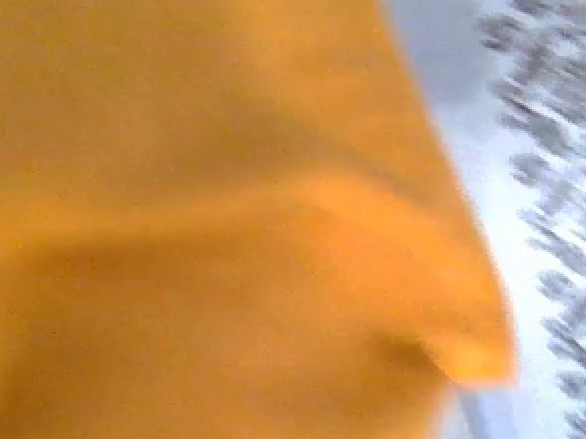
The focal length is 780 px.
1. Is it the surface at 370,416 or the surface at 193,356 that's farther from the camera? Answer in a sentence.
Of the pair the surface at 370,416 and the surface at 193,356, the one farther out is the surface at 370,416.
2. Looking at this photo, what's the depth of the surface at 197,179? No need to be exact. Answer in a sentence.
The camera's distance to the surface at 197,179 comes out to 16 centimetres.
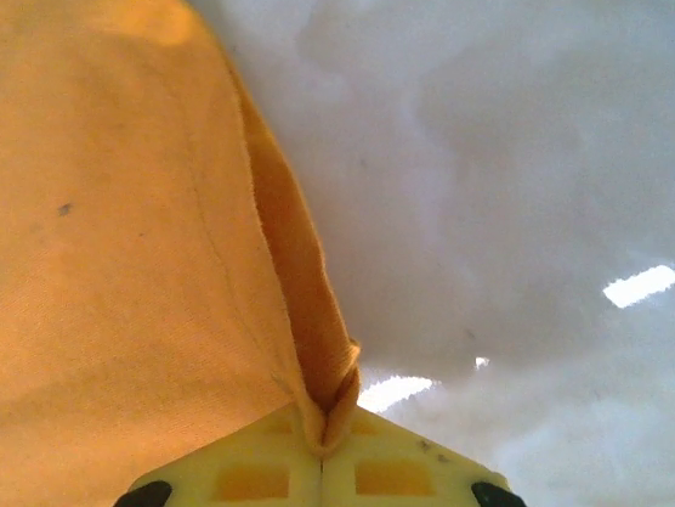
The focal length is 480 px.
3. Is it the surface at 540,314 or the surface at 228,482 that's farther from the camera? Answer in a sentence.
Of the pair the surface at 540,314 and the surface at 228,482, the one farther out is the surface at 540,314.
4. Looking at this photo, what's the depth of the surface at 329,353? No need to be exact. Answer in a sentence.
The camera's distance to the surface at 329,353 comes out to 10 centimetres.
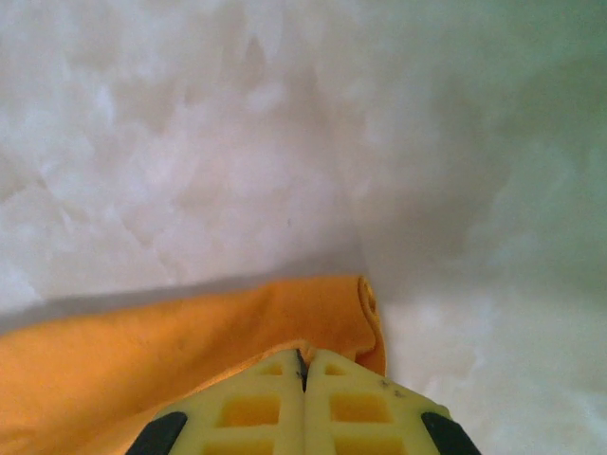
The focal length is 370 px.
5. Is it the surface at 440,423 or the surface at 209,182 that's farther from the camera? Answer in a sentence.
Of the pair the surface at 440,423 and the surface at 209,182, the one farther out is the surface at 209,182.
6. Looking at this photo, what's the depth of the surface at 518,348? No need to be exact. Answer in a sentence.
The camera's distance to the surface at 518,348 comes out to 12 centimetres.
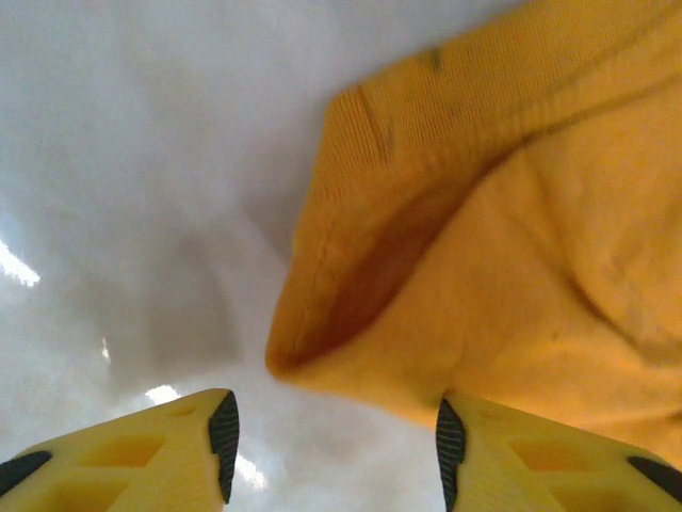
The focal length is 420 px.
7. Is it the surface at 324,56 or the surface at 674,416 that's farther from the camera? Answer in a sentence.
Of the pair the surface at 324,56 and the surface at 674,416, the one farther out is the surface at 674,416.
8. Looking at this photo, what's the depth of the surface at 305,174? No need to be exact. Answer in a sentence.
The camera's distance to the surface at 305,174 comes out to 10 centimetres.
